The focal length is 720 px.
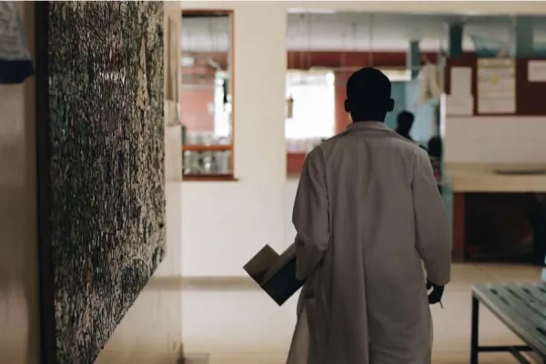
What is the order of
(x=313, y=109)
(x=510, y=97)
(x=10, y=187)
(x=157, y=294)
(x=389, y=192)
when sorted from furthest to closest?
(x=313, y=109), (x=510, y=97), (x=157, y=294), (x=389, y=192), (x=10, y=187)

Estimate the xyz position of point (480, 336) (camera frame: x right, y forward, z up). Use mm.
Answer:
(1342, 4652, -995)

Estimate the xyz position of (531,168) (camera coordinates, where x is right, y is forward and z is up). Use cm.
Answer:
(276, 769, 14)

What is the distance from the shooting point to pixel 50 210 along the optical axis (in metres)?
1.34

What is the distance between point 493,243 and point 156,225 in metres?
5.64

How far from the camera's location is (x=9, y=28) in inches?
43.0

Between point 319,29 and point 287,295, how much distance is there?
918cm

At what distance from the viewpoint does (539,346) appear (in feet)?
8.81

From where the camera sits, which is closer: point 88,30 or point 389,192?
point 88,30

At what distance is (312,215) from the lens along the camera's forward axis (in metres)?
2.26

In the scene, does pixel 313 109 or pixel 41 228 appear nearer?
pixel 41 228

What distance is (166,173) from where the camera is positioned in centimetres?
333

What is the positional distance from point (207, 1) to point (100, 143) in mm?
4555

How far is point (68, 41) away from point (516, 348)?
319 centimetres

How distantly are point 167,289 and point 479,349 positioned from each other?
1.71 m

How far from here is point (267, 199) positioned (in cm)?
620

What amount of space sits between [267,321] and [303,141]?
10.3 meters

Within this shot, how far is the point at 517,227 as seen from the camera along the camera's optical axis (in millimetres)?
7578

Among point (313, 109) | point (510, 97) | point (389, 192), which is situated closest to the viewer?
point (389, 192)

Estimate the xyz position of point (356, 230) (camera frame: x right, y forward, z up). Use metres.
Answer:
(0.26, 2.24, -0.15)

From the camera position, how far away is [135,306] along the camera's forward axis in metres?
2.43

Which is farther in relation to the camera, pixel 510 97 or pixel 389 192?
pixel 510 97

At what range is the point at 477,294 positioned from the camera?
3729 mm
